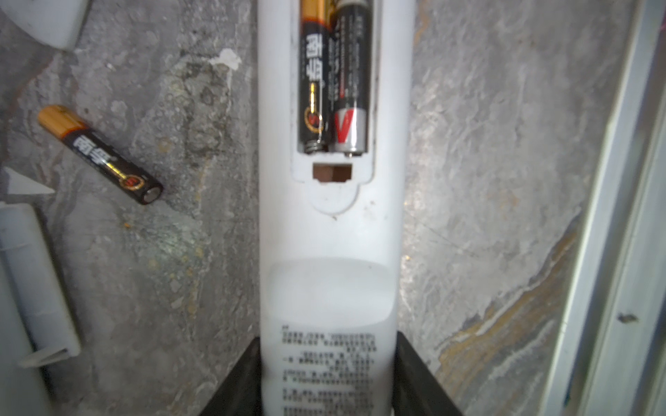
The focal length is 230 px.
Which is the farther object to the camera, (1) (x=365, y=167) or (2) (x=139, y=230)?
(2) (x=139, y=230)

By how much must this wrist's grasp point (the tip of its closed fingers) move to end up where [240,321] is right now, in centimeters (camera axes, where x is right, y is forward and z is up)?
(-3.5, 0.4, 0.9)

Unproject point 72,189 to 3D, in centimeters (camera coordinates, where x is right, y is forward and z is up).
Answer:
(-10.0, 9.2, 1.0)

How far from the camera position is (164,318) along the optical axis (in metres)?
0.098

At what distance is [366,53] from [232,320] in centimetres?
10.5

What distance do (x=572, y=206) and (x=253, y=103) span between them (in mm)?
129

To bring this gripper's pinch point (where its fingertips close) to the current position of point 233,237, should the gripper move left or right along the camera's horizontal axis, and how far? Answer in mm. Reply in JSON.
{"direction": "left", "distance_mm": 36}

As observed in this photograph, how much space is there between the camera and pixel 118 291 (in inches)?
3.81

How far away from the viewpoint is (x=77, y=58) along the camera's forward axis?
87 mm

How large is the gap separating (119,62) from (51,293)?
0.285 ft

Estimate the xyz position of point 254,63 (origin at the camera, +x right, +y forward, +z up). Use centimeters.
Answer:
(-2.6, 8.6, 5.2)

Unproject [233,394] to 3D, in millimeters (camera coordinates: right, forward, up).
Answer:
(-26, 66, -47)

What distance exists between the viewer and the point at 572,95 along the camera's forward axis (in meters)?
0.087

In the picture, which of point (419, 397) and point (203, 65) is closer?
point (419, 397)

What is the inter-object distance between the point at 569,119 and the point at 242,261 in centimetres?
13.6

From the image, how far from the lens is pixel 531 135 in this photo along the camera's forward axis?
0.088m

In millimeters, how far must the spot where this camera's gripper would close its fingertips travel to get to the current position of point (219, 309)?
46

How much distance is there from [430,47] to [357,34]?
0.033m

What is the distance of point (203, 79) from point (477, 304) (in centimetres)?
13.6

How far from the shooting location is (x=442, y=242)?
0.306ft

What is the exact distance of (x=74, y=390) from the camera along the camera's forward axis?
0.335 ft

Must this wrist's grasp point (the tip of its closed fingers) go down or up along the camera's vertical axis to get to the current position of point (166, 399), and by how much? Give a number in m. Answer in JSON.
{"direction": "down", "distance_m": 0.025}

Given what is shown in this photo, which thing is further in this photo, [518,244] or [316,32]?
[518,244]

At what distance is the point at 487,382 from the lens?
10.0 cm

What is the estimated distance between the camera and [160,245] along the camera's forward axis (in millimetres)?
94
